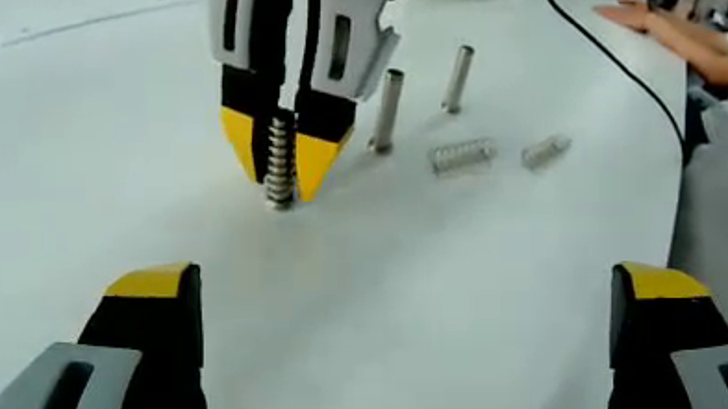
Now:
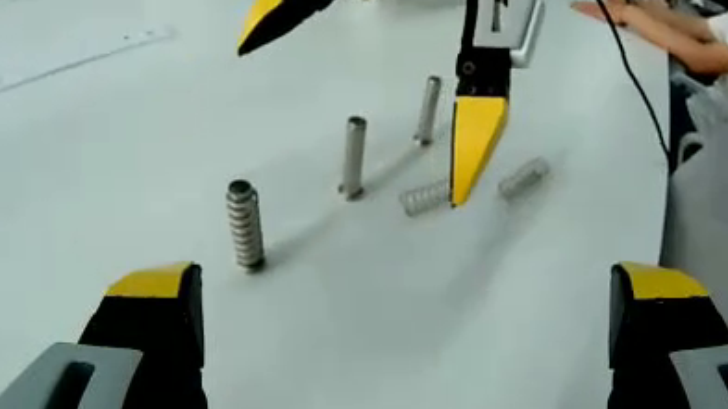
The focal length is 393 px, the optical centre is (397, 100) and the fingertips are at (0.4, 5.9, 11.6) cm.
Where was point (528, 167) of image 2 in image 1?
[550, 140]
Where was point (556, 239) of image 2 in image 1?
[575, 209]
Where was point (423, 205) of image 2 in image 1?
[450, 163]
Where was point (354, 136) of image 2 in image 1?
[390, 89]
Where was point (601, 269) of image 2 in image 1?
[605, 265]
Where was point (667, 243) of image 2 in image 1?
[679, 226]
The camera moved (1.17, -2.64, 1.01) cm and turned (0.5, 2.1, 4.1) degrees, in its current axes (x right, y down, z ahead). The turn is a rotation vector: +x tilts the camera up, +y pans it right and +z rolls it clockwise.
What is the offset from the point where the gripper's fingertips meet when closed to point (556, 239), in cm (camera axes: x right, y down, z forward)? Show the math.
Same point in image 1: (575, 209)
Lens distortion: too large to triangulate
Depth ≈ 23.9 cm
Right of the camera ≈ 10.8 cm
Down from the camera ≈ 9.4 cm
Offset = (right, down, depth) - fingertips = (10.8, 9.4, 23.9) - (0.4, 5.9, 11.6) = (10.4, 3.5, 12.3) cm
Between the fingers? no
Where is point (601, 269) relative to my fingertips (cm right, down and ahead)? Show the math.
Same point in image 1: (605, 265)
Lens distortion: too large to triangulate
Depth ≈ 21.6 cm
Right of the camera ≈ 13.4 cm
Down from the camera ≈ 11.1 cm
Offset = (right, down, depth) - fingertips = (13.4, 11.1, 21.6) - (0.4, 5.9, 11.6) = (13.0, 5.2, 10.0) cm
Between the fingers? no
